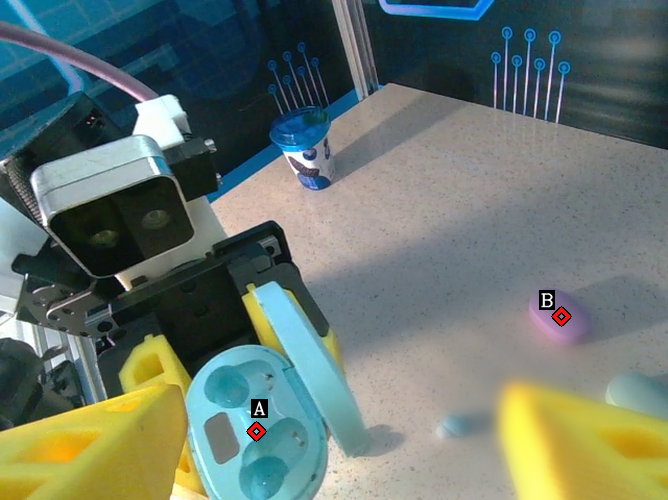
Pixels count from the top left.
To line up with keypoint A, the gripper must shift left.
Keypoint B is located 36.3 cm from the end effector's fingertips.
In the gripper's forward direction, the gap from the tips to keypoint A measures 2.3 cm.
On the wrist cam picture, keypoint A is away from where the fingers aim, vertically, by 3.6 cm down.
